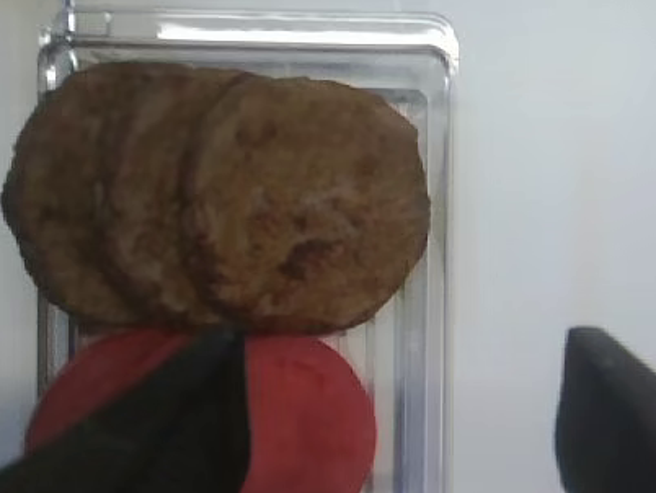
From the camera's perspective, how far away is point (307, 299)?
0.270 m

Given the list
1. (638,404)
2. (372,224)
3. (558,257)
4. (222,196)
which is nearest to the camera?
(638,404)

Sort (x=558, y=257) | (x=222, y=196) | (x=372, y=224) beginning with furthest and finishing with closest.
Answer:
(x=558, y=257)
(x=372, y=224)
(x=222, y=196)

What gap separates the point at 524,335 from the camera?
0.996 feet

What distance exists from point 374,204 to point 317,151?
0.094 ft

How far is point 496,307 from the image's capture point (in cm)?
30.4

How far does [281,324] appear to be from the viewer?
269 millimetres

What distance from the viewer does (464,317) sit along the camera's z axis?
0.305 meters

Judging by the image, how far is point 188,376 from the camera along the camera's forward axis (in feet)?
0.332

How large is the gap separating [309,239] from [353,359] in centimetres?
6.1

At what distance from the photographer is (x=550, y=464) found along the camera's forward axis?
0.305 meters

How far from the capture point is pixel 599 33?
29.6 centimetres

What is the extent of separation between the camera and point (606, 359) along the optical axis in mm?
102

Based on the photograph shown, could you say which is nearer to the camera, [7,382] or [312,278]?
[312,278]

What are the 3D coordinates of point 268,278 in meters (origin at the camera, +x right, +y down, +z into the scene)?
(-0.019, 0.010, 0.263)

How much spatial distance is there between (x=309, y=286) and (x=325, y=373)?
41 mm

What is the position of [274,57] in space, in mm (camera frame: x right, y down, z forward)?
(-17, -62, 264)

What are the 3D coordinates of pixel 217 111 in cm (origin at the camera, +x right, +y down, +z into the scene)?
(-3.5, -4.3, 25.5)

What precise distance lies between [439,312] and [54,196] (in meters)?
0.142

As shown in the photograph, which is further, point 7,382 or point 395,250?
point 7,382

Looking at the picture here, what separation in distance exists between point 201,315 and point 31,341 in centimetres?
8.9

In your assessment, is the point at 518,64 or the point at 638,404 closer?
the point at 638,404
